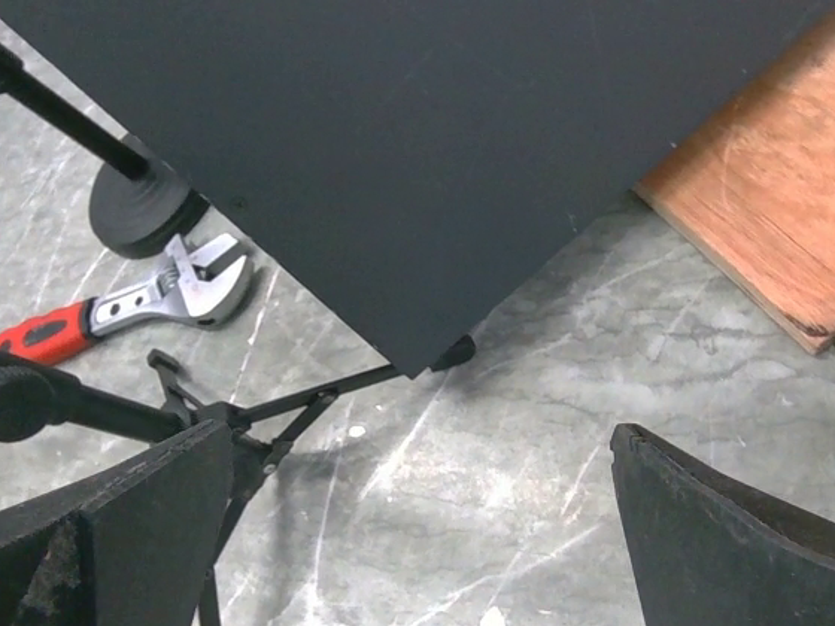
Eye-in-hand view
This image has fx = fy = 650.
For a narrow frame that holds only half the photo, right or left, which half should go in so the red handle seen at (51, 336) is excluded?
right

If the red handle seen at (51, 336) were exchanged with the red-handled adjustable wrench seen at (191, 291), would the red handle seen at (51, 336) have to travel rightward in the camera's view?
yes

Hand placement for shoving the red-handled adjustable wrench seen at (191, 291) away from the gripper: right or left side of it, from the camera's view?
right

